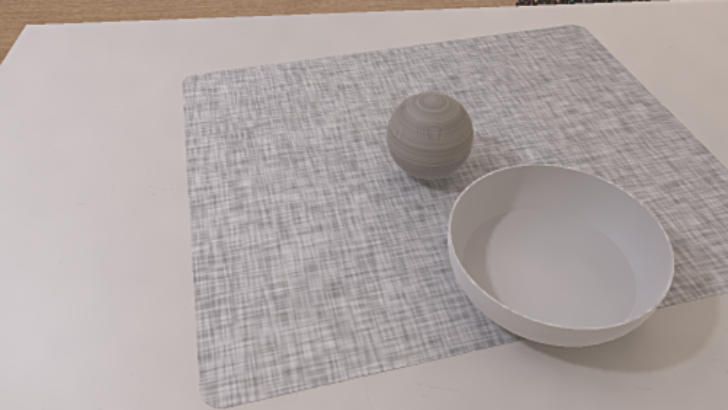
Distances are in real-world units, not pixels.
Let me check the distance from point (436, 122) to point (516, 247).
10 centimetres.
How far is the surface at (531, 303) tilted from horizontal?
0 deg.
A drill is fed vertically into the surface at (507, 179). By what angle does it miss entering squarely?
83 deg.
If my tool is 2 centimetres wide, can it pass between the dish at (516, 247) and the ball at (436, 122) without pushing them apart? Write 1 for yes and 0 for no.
1
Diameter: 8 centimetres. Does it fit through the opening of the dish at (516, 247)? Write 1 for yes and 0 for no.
1
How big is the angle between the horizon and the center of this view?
45 deg.
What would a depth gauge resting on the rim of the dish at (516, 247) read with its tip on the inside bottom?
3 centimetres.
